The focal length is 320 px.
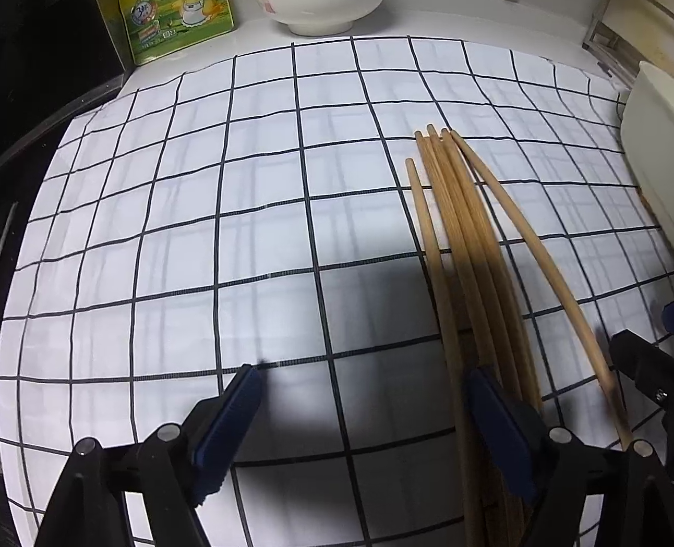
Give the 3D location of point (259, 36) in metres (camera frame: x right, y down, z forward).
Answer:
(-0.089, -0.252, 0.265)

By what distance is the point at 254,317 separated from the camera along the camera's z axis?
0.132 metres

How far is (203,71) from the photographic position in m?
0.205

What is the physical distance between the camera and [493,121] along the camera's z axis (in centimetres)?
18.6

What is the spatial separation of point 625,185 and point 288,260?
256 mm

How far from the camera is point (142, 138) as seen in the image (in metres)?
0.188

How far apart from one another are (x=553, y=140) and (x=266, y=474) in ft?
0.881

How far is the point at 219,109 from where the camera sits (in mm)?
194

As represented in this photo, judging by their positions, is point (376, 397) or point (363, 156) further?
point (363, 156)

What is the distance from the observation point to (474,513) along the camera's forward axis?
89 mm

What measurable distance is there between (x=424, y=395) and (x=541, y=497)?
0.071 meters

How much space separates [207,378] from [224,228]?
0.239ft

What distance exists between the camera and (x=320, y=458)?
4.20 inches

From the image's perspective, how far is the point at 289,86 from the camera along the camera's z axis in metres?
0.199

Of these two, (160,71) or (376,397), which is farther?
(160,71)

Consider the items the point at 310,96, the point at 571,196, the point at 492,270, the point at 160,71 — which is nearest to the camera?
the point at 492,270

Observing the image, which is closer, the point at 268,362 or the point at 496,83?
the point at 268,362

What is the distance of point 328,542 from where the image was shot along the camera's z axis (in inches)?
3.57

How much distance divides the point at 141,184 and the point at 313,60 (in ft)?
0.499

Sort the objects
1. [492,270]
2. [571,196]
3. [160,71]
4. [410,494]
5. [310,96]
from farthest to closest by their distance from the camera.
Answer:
[160,71] > [310,96] > [571,196] > [492,270] > [410,494]

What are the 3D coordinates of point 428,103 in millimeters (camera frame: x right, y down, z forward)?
(60, -118, 192)

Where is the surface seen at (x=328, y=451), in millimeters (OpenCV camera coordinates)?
(-4, 67, 108)

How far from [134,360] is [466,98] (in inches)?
10.39
